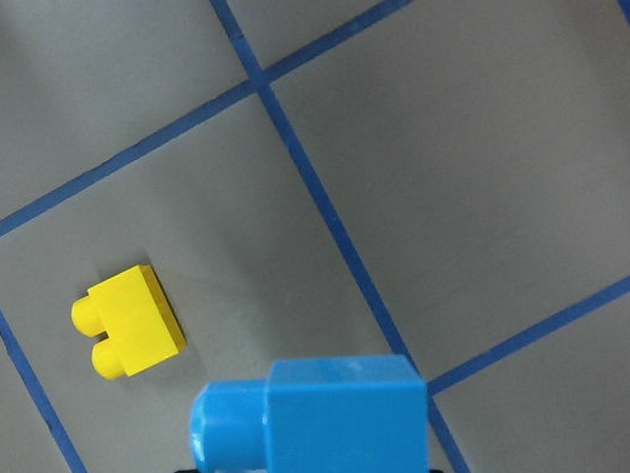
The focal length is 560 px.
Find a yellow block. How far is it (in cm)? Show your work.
Location: (126, 308)
Edges: (106, 280), (147, 368)
Size in the image = √((147 − 106)² + (368 − 280)²) = 97 px
True size ≈ 6.3 cm
Depth = focal length × true size ÷ size in the image = 560 × 6.3 ÷ 97 = 36.4 cm
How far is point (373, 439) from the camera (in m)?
0.128
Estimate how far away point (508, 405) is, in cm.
39.0
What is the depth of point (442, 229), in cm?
38.6
